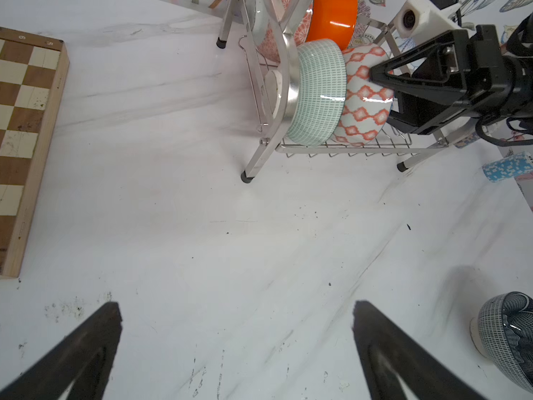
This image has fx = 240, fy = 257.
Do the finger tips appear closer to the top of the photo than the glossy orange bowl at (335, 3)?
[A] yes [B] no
[B]
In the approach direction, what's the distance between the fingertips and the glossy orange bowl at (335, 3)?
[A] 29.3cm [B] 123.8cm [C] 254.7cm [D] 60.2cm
[A]
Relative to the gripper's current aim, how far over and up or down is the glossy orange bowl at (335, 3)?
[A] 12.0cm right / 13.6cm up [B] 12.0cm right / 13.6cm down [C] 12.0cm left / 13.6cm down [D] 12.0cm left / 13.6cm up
[A]
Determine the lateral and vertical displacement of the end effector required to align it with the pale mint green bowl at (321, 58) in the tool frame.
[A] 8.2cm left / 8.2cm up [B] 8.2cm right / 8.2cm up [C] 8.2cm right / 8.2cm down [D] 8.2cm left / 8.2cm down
[B]
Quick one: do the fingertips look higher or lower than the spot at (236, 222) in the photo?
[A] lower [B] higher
[A]
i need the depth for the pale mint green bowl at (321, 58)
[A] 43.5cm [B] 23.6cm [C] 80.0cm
[B]
